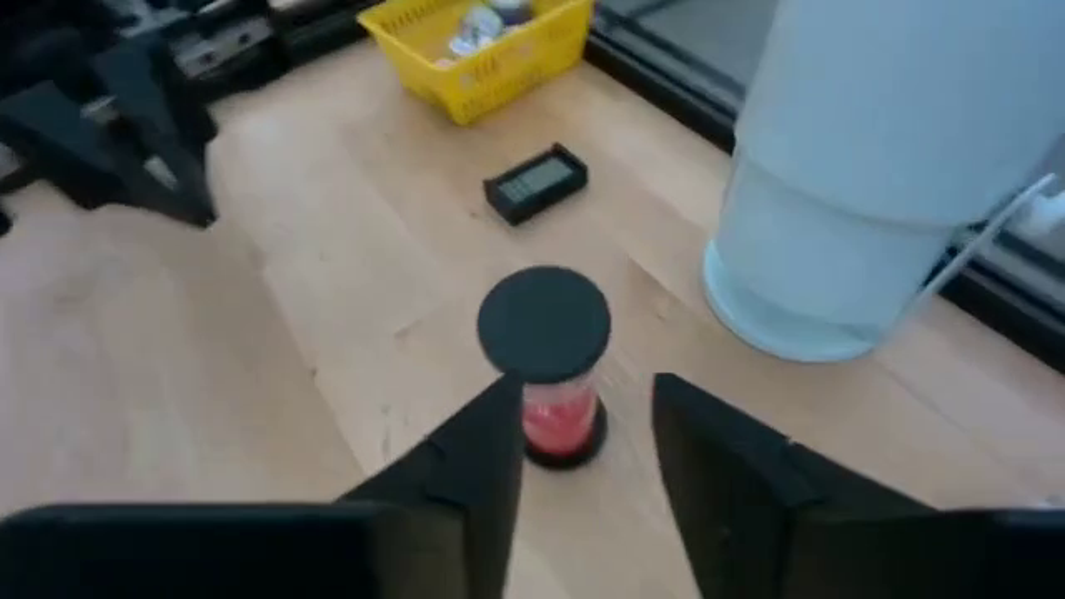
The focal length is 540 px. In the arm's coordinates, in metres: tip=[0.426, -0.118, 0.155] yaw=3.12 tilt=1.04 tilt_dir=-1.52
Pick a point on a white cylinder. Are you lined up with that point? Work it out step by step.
White cylinder: pixel (907, 158)
Going straight down, the gripper lands at: (602, 575)
Gap right in the image: about 0.110 m
Gap up in the image: about 0.094 m
Image right, in the arm's axes = (cos(yaw), sin(yaw)) = (cos(3.12), sin(3.12)) = (-1.000, 0.022)
Image up, in the arm's axes = (-sin(yaw), cos(yaw)) = (-0.022, -1.000)
Move = gap right * image right + gap up * image up = 0.110 * (-1.000, 0.022) + 0.094 * (-0.022, -1.000) = (-0.112, -0.092) m
Target = tip + move = (0.426, -0.118) + (-0.112, -0.092) = (0.314, -0.210) m
Distance to move = sqrt((-0.112)^2 + (-0.092)^2) = 0.145 m
Lined up (within 0.02 m)? 0.145 >= 0.02, so no
